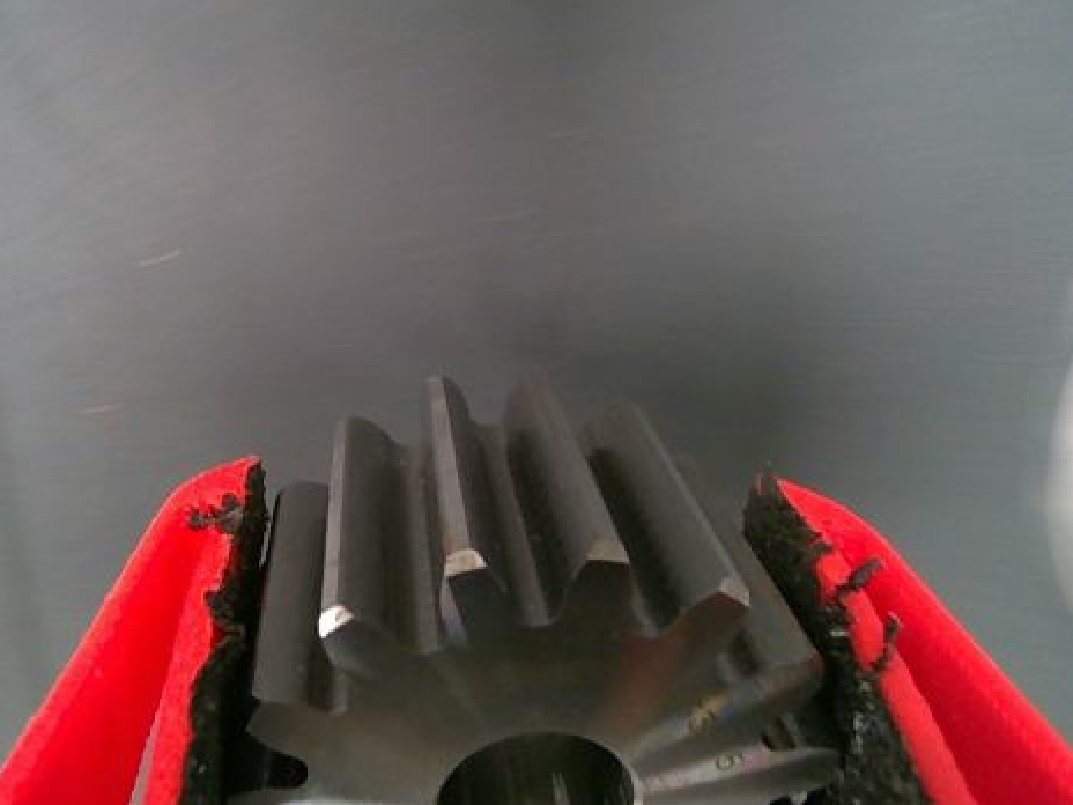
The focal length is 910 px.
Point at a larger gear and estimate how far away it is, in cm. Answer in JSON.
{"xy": [516, 630], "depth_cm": 6.6}
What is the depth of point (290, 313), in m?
0.14
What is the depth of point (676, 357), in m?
0.15
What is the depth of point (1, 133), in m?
0.14
